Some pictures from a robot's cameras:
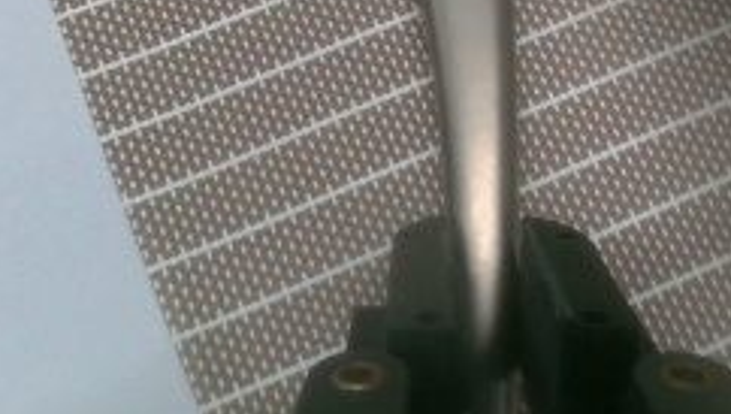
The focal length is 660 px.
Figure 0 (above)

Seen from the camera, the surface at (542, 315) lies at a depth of 79 mm.
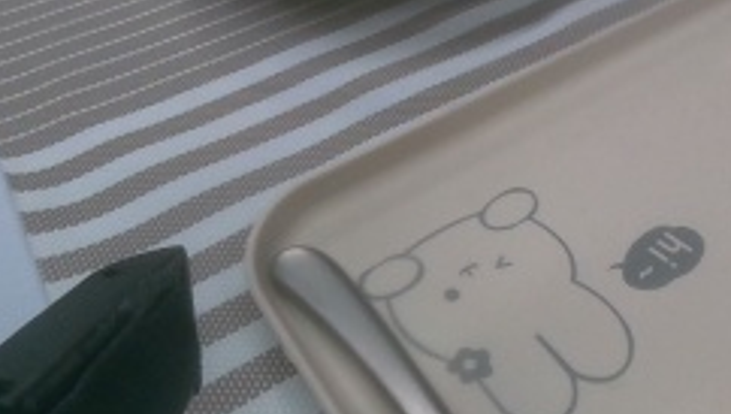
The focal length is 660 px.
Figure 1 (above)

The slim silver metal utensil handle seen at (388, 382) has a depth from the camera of 180 mm.
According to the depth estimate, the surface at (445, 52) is 274 mm from the camera.
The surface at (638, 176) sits 221 mm from the camera.
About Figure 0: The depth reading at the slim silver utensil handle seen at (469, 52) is 102 mm.
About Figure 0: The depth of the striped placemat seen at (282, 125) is 119 mm.
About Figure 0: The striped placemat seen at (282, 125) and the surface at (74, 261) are 43 mm apart.
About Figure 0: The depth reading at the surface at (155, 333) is 115 mm.
